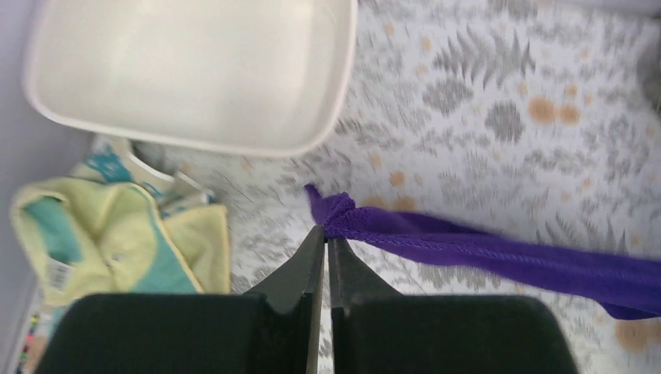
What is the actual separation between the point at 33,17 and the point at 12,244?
0.875 feet

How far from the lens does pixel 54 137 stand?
16.99 inches

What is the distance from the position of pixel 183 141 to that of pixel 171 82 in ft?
0.484

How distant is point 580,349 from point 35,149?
0.726 metres

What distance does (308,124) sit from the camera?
453 millimetres

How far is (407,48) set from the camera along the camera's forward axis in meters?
0.488

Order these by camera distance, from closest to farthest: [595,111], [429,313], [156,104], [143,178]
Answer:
[429,313], [143,178], [156,104], [595,111]

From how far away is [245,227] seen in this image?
1.404ft

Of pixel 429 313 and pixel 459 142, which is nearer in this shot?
pixel 429 313

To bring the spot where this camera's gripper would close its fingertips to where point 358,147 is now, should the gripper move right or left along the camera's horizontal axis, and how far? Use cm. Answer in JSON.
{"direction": "right", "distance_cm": 3.9}

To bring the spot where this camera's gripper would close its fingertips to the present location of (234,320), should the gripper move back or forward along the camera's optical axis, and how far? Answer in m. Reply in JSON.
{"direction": "back", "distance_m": 0.117}

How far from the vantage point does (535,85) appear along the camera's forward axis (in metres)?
0.487

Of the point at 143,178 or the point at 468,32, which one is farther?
the point at 468,32

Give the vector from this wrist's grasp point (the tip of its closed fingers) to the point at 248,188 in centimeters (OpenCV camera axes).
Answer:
(-10.7, -2.2, 28.8)

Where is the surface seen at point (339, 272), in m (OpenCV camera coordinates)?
(0.002, 0.023, 0.093)

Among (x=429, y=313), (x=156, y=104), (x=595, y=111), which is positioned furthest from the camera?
(x=595, y=111)

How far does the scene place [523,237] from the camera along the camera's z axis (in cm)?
44.4

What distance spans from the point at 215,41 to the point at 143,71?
0.107 meters

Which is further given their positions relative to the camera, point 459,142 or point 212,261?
point 459,142

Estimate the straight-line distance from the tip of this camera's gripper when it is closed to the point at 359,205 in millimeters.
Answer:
294

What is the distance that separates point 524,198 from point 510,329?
1.603ft

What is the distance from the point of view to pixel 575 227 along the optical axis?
0.450 meters

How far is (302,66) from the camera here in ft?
1.543

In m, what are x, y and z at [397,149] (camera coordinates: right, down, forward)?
(0.089, -0.056, 0.458)

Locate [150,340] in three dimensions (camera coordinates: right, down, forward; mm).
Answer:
(-17, 14, 31)

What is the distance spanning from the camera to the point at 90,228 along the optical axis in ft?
1.262

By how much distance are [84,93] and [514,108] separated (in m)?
0.575
